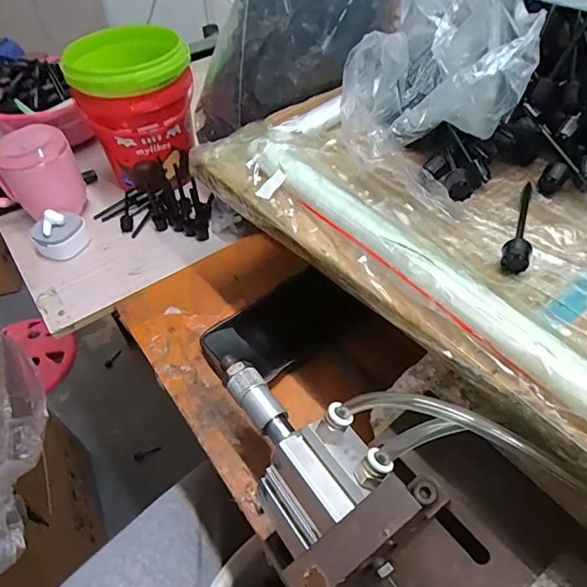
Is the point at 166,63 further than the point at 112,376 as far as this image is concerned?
No

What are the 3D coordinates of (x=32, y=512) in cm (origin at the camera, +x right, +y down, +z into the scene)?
(-39.8, 33.4, 66.8)

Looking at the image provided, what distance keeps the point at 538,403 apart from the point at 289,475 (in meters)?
0.127

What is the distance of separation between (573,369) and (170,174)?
1.604 feet

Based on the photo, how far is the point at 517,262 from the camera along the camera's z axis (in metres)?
0.257

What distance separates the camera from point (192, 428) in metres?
0.359

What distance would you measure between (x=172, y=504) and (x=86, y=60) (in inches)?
20.38

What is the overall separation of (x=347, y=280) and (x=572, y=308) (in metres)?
0.120

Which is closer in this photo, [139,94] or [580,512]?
[580,512]

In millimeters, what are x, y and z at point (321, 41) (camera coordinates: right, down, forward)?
(24, -224, 419)

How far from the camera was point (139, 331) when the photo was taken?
0.428 m

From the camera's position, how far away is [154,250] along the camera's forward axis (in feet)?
1.685

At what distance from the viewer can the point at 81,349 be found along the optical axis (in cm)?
133.4

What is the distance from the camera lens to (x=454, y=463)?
279 millimetres

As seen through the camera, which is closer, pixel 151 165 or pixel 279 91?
pixel 279 91

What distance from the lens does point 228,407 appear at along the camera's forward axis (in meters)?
0.366

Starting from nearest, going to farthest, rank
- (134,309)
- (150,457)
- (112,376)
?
(134,309) < (150,457) < (112,376)

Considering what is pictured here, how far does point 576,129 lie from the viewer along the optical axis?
31.7 centimetres

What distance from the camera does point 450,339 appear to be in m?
0.236

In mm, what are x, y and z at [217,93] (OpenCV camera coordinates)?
(-76, -198, 460)

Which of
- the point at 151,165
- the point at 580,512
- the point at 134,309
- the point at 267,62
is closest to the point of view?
the point at 580,512

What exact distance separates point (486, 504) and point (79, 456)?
0.995 metres

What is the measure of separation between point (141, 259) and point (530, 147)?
37.9cm
